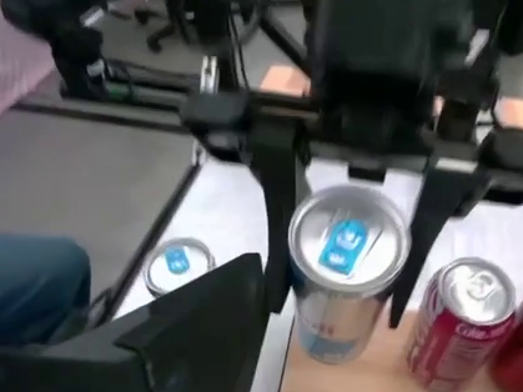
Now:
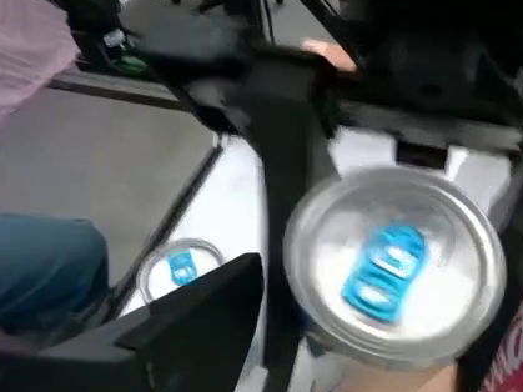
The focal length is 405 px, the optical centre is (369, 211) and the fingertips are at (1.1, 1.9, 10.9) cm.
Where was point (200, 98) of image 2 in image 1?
[213, 142]
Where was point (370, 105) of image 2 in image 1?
[329, 143]
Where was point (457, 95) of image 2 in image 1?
[381, 143]
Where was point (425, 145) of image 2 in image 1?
[366, 168]
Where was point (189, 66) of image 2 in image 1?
[211, 125]
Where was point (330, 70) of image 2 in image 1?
[303, 126]
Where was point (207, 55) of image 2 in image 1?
[226, 120]
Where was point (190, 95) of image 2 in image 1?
[207, 140]
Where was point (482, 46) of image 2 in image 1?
[396, 112]
